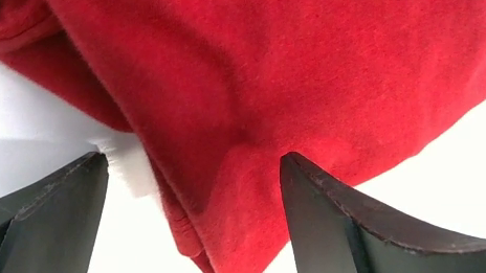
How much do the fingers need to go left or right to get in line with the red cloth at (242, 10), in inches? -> Around 0.7 inches to the right.
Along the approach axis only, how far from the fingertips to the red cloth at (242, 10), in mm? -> The red cloth at (242, 10): 27 millimeters.
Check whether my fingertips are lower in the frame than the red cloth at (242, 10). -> Yes.
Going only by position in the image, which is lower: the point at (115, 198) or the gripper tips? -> The point at (115, 198) is lower in the image.
